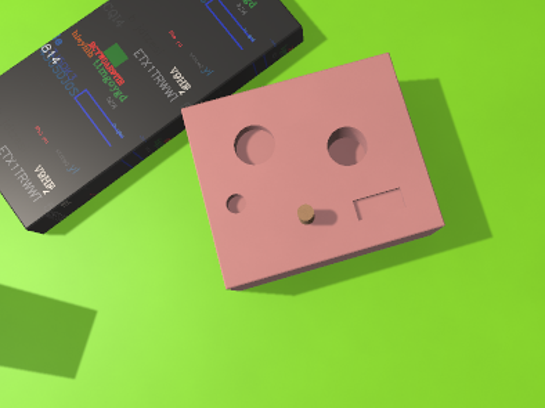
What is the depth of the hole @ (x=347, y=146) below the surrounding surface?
22 millimeters.

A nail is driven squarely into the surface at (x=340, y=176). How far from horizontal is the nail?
90 degrees.

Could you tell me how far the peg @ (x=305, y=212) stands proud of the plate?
16 millimeters.

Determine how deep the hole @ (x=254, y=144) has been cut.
8 millimeters.

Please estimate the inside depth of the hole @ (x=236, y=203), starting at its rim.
7 millimeters.

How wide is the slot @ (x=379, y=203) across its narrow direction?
10 millimeters.

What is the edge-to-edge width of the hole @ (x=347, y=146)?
19 millimeters.

